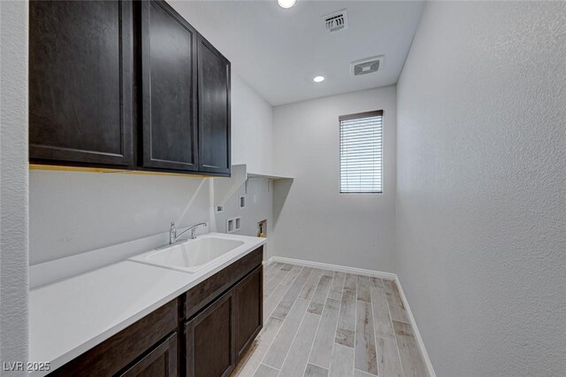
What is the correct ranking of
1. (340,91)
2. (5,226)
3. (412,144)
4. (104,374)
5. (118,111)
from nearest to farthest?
(5,226) → (104,374) → (118,111) → (412,144) → (340,91)

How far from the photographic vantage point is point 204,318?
1093 mm

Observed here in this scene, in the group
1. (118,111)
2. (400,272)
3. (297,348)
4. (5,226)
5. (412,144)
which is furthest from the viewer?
(400,272)

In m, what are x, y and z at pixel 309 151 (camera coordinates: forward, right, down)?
(3.22, 0.42, -0.57)

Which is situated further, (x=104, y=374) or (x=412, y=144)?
(x=412, y=144)

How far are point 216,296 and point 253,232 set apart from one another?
1688 mm

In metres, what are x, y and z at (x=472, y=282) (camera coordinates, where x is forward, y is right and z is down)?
(0.91, 0.84, 0.42)

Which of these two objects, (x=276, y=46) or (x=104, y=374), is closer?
(x=104, y=374)

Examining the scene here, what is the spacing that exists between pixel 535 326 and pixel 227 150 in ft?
6.06

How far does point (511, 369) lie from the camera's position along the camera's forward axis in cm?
67

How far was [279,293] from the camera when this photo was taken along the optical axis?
248 centimetres

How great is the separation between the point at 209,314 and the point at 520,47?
5.51ft

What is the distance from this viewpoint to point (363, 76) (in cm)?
250

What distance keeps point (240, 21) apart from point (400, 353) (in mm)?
2927

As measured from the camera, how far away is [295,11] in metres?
1.56

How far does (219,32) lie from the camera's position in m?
1.79

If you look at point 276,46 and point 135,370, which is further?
point 276,46

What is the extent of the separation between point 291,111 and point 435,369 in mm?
3220

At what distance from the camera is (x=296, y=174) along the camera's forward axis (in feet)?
10.8

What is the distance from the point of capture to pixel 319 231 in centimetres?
320

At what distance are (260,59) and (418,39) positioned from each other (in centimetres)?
144

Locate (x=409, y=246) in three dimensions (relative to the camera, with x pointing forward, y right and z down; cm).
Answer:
(207, 127, 58)

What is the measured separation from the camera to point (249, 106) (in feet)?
9.08
